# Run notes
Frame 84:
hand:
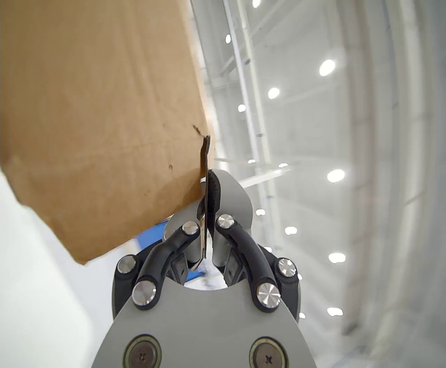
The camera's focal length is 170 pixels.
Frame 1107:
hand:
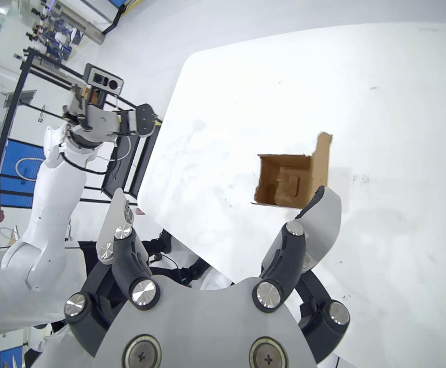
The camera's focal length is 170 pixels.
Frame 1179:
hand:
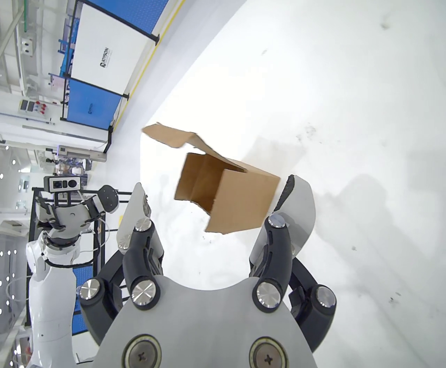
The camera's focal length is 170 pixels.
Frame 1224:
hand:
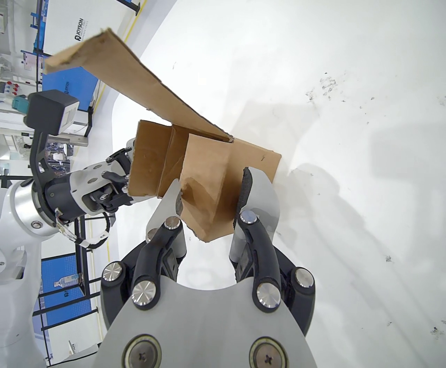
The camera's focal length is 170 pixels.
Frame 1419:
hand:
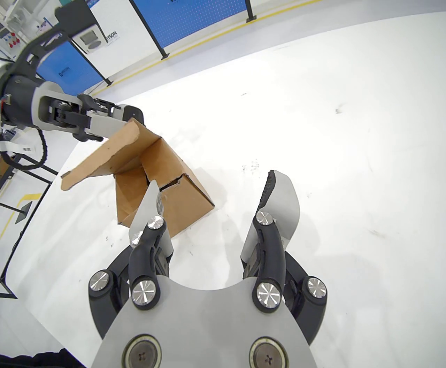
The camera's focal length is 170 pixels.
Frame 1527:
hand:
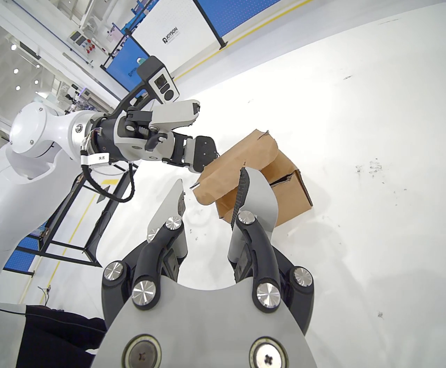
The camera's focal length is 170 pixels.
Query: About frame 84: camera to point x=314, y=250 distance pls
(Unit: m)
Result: 3.99
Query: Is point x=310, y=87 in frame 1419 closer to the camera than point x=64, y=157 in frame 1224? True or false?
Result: true
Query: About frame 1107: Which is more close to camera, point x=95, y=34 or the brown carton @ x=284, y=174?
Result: brown carton @ x=284, y=174
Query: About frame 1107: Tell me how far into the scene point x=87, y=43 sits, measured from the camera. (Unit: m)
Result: 3.48
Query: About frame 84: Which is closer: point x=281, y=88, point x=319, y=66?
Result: point x=319, y=66
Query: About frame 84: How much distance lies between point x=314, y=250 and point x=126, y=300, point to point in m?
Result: 5.03
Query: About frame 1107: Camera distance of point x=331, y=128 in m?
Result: 0.30
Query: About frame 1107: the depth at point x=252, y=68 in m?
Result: 0.43
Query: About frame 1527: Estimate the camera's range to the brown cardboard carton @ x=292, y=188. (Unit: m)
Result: 0.16
